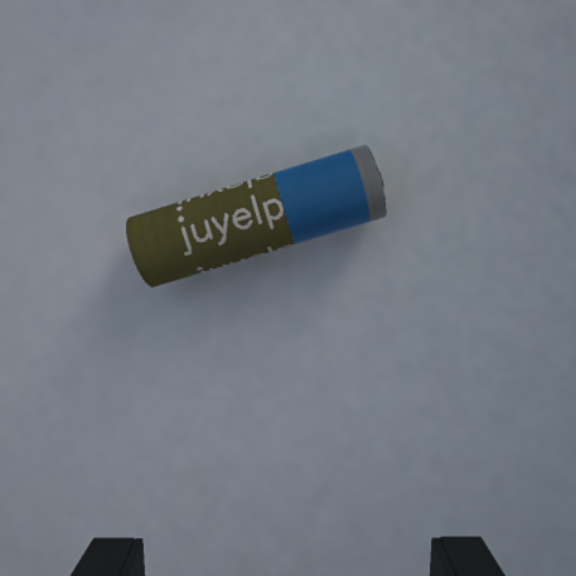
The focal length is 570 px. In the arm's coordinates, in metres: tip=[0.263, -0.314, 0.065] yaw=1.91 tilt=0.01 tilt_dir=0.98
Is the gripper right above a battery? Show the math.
Battery: pixel (257, 216)
Where the gripper would land: (286, 427)
Gap right in the image ≈ -0.008 m
Gap up in the image ≈ 0.071 m
Image right, in the arm's axes = (cos(yaw), sin(yaw)) = (cos(1.91), sin(1.91)) = (-0.333, 0.943)
Image up, in the arm's axes = (-sin(yaw), cos(yaw)) = (-0.943, -0.333)
Move = gap right × image right + gap up × image up = -0.008 × (-0.333, 0.943) + 0.071 × (-0.943, -0.333) = (-0.064, -0.031) m
Target = tip + move = (0.263, -0.314) + (-0.064, -0.031) = (0.199, -0.345) m
Length of the move = √((-0.064)² + (-0.031)²) = 0.071 m
Lined up (within 0.02 m)? 0.071 ≥ 0.02, so no
